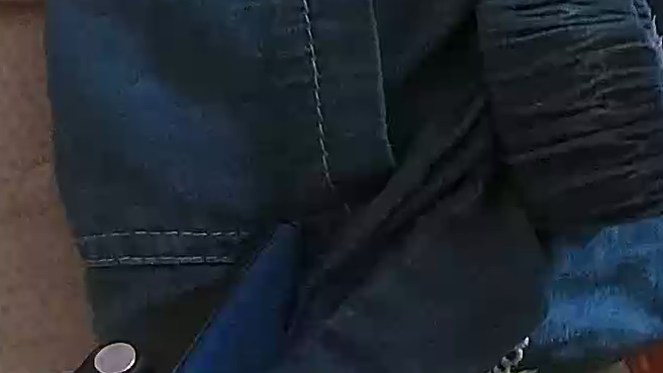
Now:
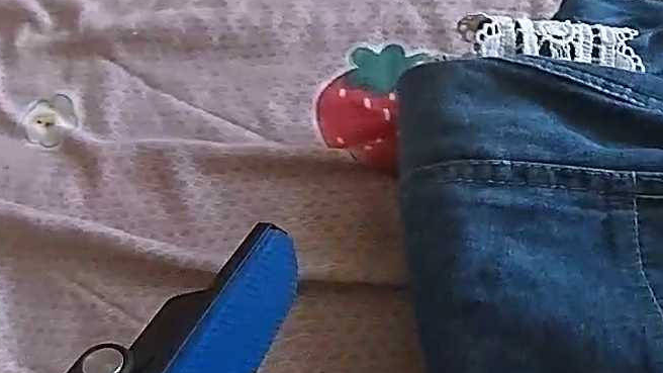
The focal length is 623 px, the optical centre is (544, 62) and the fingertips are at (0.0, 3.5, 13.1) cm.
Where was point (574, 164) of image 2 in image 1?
out of view
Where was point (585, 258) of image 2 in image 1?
out of view
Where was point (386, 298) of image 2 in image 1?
[40, 20]
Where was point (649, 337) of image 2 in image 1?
[280, 22]
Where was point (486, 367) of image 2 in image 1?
[91, 58]
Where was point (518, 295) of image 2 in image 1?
out of view
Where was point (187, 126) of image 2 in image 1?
out of view
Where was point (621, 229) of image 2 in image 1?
out of view
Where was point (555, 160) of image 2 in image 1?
out of view
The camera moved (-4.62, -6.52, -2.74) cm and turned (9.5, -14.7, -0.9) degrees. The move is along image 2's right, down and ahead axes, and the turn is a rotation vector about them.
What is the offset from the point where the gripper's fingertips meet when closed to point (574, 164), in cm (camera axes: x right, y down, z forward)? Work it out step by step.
Same point in image 1: out of view, so can't triangulate
Depth by eye ≈ 18.1 cm
Right of the camera = (x − centre x) × depth ÷ focal length = (574 − 544) × 18.1 ÷ 623 = 0.9 cm
Down from the camera = (y − centre y) × depth ÷ focal length = (164 − 62) × 18.1 ÷ 623 = 3.0 cm
From the fingertips = (right, down, depth) − fingertips = (0.9, 3.0, 18.1) − (0.0, 3.5, 13.1) = (0.9, -0.5, 5.0) cm
Would closing now pinch that exact spot? no
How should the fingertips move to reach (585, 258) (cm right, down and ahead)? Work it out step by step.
Same point in image 1: out of view, so can't triangulate
Depth by eye ≈ 16.7 cm
Right of the camera ≈ 1.1 cm
Down from the camera ≈ 5.5 cm
From the fingertips = (right, down, depth) − fingertips = (1.1, 5.5, 16.7) − (0.0, 3.5, 13.1) = (1.1, 2.0, 3.6) cm
Would closing now pinch that exact spot? no
